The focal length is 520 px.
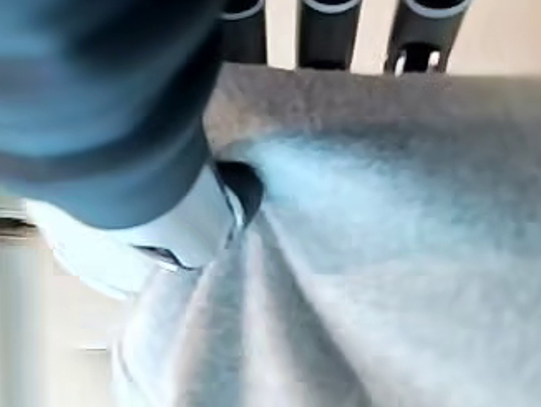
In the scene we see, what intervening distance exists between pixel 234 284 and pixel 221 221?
1.9cm

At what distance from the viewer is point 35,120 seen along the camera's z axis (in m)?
0.059

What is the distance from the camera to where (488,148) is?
0.379 feet

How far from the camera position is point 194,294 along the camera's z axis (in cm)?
12.3

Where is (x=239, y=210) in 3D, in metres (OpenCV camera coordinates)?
(-0.007, 0.002, 0.120)

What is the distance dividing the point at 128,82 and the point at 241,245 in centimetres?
7.3

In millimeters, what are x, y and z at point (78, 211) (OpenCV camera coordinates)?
(-30, 1, 81)

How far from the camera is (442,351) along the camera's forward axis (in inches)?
4.70

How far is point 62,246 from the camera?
12.3cm

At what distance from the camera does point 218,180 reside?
10.7 centimetres

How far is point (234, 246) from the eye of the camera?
0.411 ft

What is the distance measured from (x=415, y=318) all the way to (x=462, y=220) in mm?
24

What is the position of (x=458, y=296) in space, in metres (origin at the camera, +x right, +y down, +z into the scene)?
(0.041, 0.021, 0.121)

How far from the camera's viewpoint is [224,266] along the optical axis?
12.5 cm

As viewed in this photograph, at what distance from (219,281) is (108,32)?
0.082 meters

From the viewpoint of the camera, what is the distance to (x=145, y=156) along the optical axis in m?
0.070

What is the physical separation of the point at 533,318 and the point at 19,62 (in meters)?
0.113

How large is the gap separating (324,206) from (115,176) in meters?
0.058
